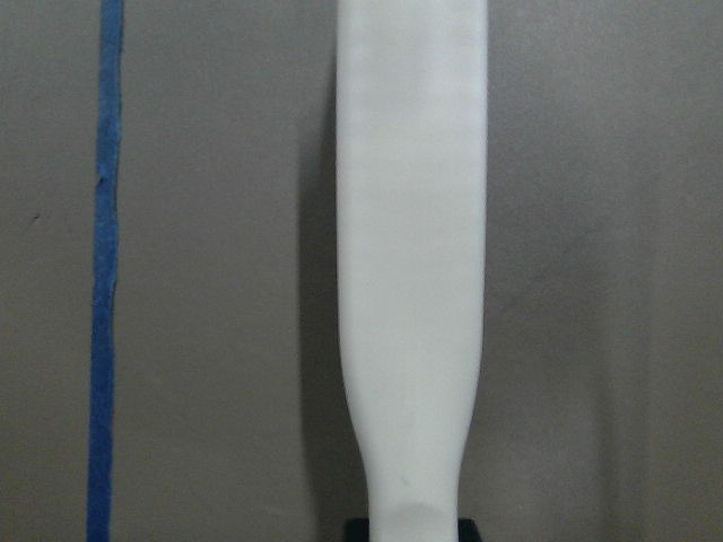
Pixel <106, 503> is how far from the camera? [inches] Return JSON. -> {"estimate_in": 8.1}
Find the distance between pixel <106, 503> and pixel <705, 300>. [inches] Return JSON. -> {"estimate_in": 9.6}
In three-dimensional space, how far apart are pixel <592, 448> and pixel <374, 334>? [inches] Return JSON. -> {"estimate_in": 5.1}
checking depth order, pixel <411, 501> or pixel <29, 388> nearer the camera? Return JSON. -> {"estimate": "pixel <411, 501>"}
is pixel <705, 300> closer than 5 inches to the camera
Return JSON. -> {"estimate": false}
Compute the depth of pixel <374, 334> in camera coordinates. [inches] Return JSON. -> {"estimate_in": 4.6}
Has pixel <140, 291> got more than 4 inches of space between it and the camera? Return JSON. -> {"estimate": true}
